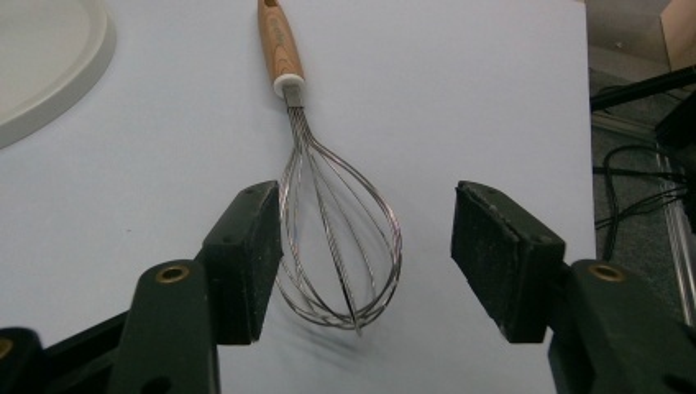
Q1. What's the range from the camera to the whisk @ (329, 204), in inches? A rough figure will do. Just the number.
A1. 8

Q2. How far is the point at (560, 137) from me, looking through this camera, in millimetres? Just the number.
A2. 225

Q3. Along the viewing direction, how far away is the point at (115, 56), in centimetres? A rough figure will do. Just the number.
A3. 26

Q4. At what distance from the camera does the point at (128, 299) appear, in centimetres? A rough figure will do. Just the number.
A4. 16

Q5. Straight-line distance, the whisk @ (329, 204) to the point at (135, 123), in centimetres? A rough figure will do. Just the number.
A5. 13

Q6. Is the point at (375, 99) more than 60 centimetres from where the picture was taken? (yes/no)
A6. No.

